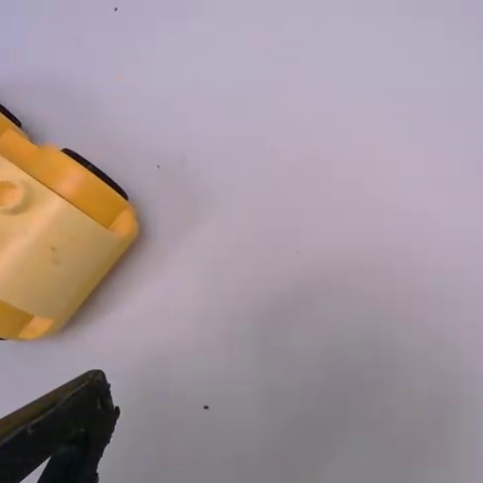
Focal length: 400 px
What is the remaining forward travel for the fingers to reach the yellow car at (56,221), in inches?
1.4

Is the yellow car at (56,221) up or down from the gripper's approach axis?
up

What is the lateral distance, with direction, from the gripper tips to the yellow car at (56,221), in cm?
left by 7.3

